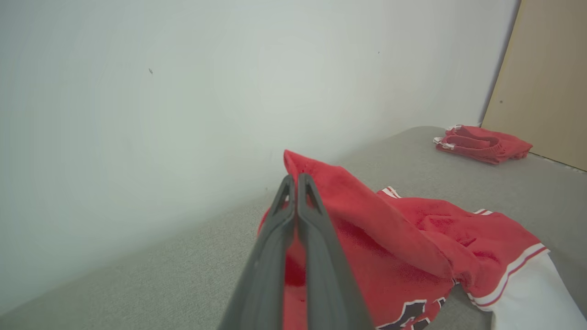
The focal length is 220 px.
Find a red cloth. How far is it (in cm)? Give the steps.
Pixel: (492, 147)
Endpoints: (445, 135), (526, 155)
Apparent span = sqrt((526 - 445)**2 + (155 - 135)**2) = 83 px
Actual span ~ 17.4 cm
Depth = focal length * actual span / apparent span = 220 * 17.4 / 83 = 46.1 cm
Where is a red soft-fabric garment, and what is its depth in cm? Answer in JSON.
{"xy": [423, 245], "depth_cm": 16.9}
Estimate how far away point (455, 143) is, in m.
0.49
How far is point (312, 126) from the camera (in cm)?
61.9
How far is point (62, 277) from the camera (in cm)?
43.3
